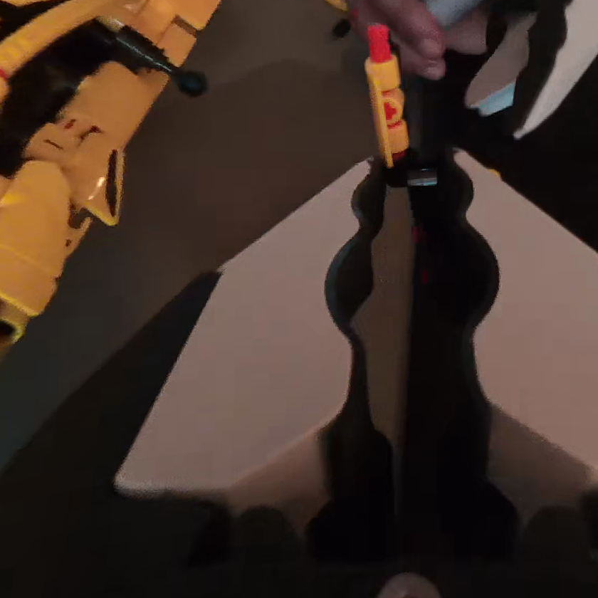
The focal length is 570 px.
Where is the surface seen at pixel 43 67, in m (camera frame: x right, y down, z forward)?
(-0.060, -0.058, 0.148)

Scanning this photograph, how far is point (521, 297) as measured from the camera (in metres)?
0.085

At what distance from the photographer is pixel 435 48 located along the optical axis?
249 millimetres

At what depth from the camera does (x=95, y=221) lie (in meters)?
0.184

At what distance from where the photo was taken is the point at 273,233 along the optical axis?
4.16 inches

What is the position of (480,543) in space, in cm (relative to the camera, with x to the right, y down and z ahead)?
(6.1, 7.7, 19.2)

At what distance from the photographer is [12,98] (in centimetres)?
15.4

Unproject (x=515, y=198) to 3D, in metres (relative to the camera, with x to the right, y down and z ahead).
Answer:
(0.043, -0.020, 0.105)

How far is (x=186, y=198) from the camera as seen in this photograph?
0.206 metres

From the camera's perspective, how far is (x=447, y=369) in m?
0.225

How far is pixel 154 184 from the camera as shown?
201 millimetres

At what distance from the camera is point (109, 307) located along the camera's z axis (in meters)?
0.177
